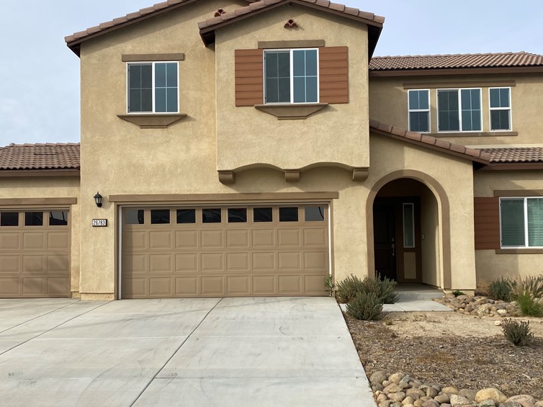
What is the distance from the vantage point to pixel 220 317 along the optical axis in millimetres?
10845

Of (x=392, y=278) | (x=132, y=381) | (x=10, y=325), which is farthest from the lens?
(x=392, y=278)

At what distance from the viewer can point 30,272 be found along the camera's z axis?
14167 mm

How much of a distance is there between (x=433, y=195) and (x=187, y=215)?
6572 millimetres

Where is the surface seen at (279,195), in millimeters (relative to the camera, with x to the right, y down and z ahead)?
(215, -199, 13467)

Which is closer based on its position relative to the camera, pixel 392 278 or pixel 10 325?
pixel 10 325

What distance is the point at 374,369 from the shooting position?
23.0 feet

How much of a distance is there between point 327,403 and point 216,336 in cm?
363

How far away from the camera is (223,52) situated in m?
13.1

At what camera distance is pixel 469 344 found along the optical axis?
809cm

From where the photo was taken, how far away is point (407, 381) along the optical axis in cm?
621

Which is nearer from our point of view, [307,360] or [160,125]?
[307,360]

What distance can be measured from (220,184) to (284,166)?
5.96 feet

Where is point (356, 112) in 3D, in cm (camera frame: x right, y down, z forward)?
(205, -221, 1276)

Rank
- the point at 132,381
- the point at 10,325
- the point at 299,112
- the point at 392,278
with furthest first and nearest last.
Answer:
the point at 392,278, the point at 299,112, the point at 10,325, the point at 132,381

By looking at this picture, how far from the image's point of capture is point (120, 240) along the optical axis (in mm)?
13739

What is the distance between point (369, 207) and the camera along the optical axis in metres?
13.3

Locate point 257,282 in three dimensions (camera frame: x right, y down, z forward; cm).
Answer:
(-36, 206, 1353)

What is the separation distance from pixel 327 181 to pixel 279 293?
3.15 meters

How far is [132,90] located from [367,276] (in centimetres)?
775

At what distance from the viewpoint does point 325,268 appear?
13412 millimetres

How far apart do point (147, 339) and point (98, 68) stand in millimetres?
8037

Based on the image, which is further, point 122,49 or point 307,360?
point 122,49
